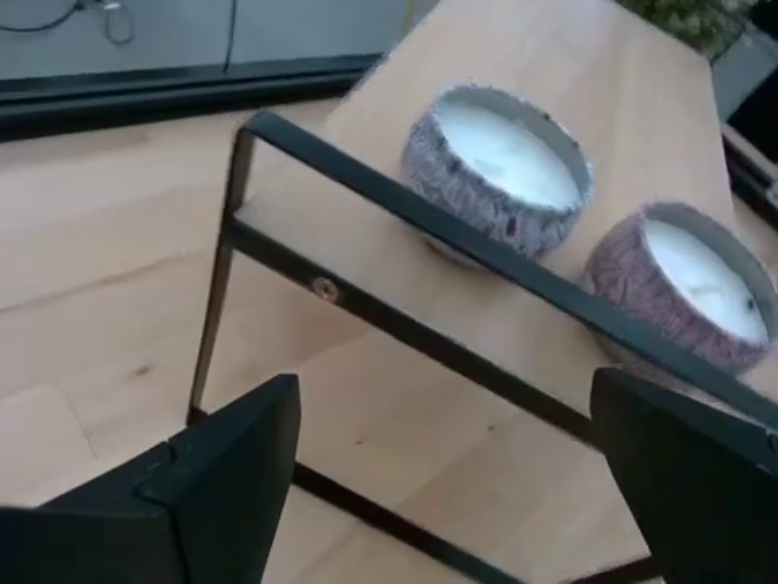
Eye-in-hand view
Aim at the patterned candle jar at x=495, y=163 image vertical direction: up
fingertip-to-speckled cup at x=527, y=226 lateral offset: 2.9 cm to the right
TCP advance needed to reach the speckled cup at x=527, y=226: 5.4 cm
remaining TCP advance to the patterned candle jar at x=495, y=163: 7.2 cm
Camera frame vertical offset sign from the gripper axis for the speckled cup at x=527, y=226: up
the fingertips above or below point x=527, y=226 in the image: below
